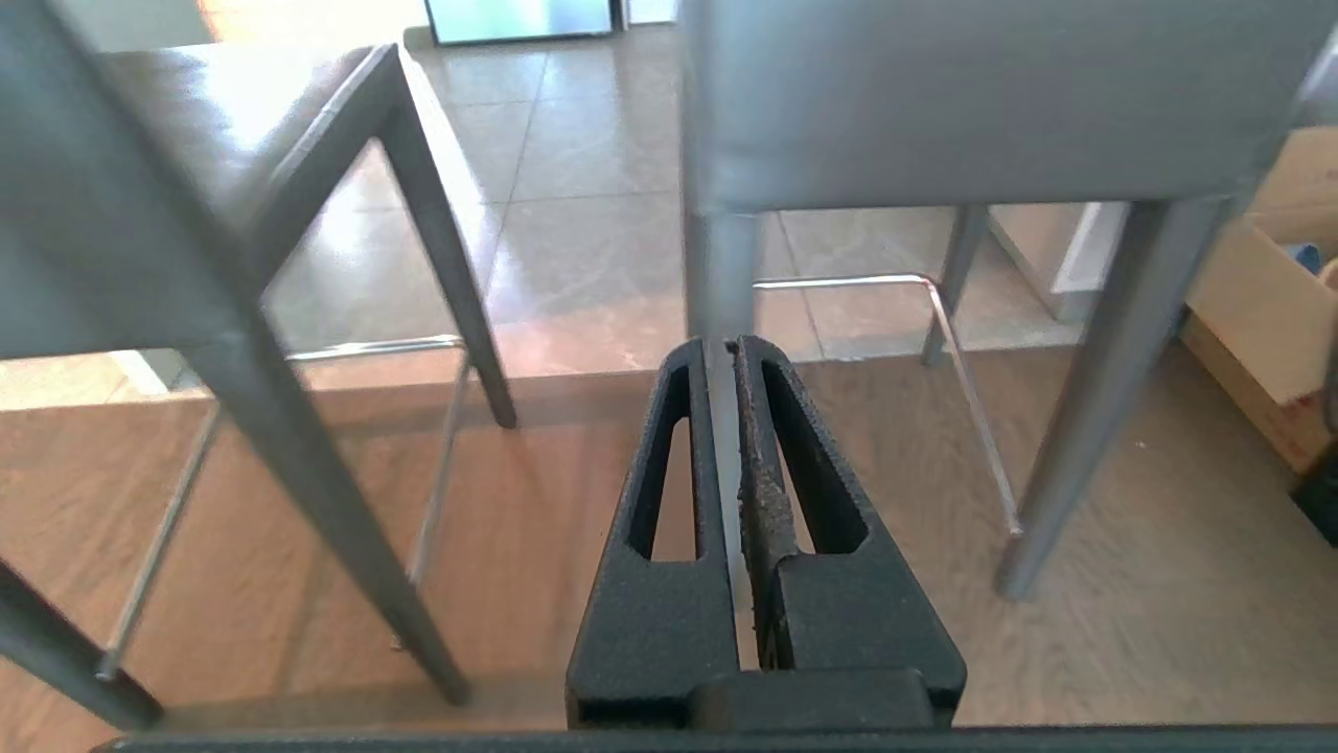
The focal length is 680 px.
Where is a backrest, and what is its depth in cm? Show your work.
Pixel: (871, 103)
Endpoints: (683, 106), (1293, 106)
Size in pixels = 1293 - 683 = 610 px
True size ≈ 37.4 cm
Depth = focal length × true size / size in pixels = 680 × 37.4 / 610 = 41.7 cm
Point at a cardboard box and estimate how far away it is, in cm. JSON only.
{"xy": [1261, 325], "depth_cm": 85.6}
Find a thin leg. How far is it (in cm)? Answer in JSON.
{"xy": [1173, 228], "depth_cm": 47.0}
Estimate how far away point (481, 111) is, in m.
1.899
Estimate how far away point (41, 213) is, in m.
0.314
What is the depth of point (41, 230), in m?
0.320
